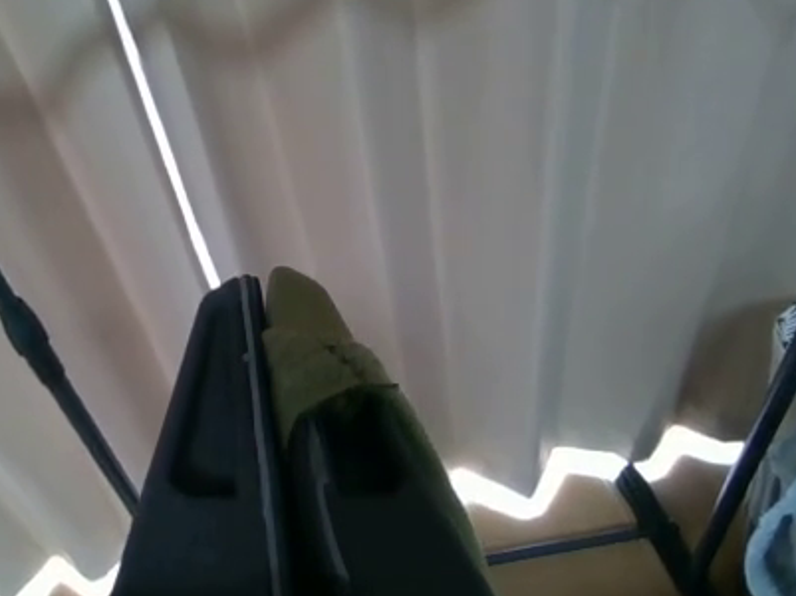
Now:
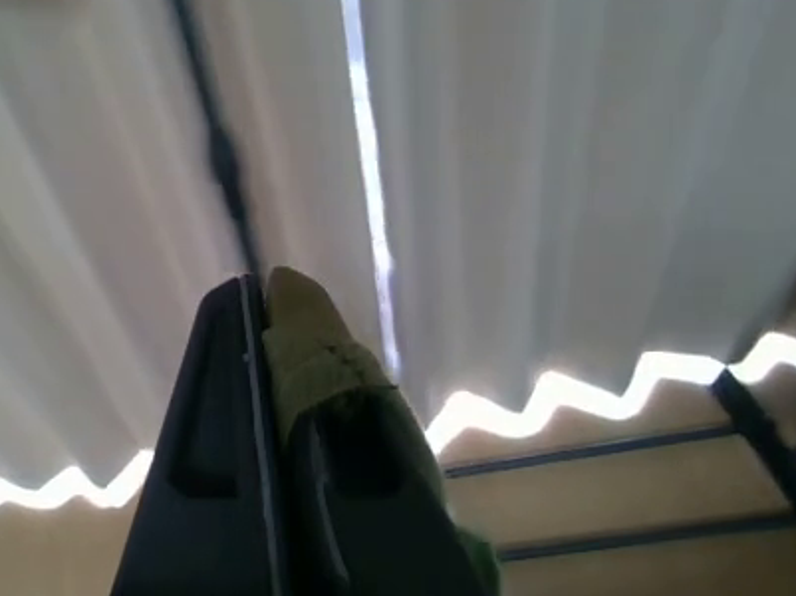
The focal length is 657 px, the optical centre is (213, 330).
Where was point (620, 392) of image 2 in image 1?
[527, 491]
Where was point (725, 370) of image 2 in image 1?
[630, 467]
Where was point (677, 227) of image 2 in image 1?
[551, 340]
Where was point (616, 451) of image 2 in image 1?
[523, 558]
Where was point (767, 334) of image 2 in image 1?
[670, 427]
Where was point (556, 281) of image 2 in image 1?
[441, 392]
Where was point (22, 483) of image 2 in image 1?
out of view
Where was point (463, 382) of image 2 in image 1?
hidden
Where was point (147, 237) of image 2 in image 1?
[14, 365]
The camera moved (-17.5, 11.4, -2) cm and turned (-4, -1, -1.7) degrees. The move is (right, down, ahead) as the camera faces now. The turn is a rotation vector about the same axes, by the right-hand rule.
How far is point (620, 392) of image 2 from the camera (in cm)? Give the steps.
In image 1: (527, 491)
Lens distortion: small
Corrected for the turn = (527, 491) rotated by (4, 1, 1.7) degrees = (532, 454)
Parallax in x = 532 − 620 = -88 px
Pixels from centre = 532 − 213 = 319 px
Depth = (focal length × move right − pixels from centre × move ahead) / parallax = (657 × (-17.5) − 319 × (-2)) / (-88) = (-11497.5 − (-638)) / (-88) = -10859.5 / (-88) = 123.4 cm
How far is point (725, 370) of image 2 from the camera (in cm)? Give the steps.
In image 1: (630, 467)
Lens distortion: small
Corrected for the turn = (630, 467) rotated by (4, 1, 1.7) degrees = (637, 433)
Parallax in x = 637 − 725 = -88 px
Pixels from centre = 637 − 213 = 424 px
Depth = (focal length × move right − pixels from centre × move ahead) / parallax = (657 × (-17.5) − 424 × (-2)) / (-88) = (-11497.5 − (-848)) / (-88) = -10649.5 / (-88) = 121.0 cm
